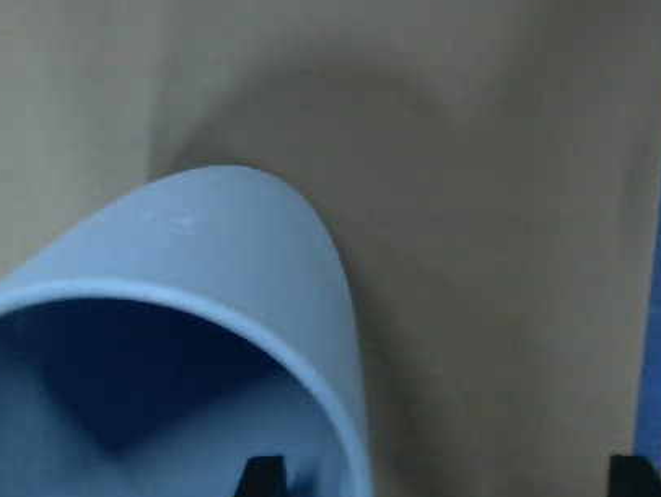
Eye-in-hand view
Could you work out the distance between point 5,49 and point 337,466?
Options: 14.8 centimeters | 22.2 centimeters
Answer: 14.8 centimeters
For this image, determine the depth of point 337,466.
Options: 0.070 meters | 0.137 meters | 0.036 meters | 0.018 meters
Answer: 0.137 meters
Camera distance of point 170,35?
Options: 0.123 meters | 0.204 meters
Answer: 0.204 meters
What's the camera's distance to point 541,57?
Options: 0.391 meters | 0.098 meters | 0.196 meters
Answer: 0.196 meters
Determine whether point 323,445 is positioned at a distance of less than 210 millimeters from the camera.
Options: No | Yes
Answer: Yes
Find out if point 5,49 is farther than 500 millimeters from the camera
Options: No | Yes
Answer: No
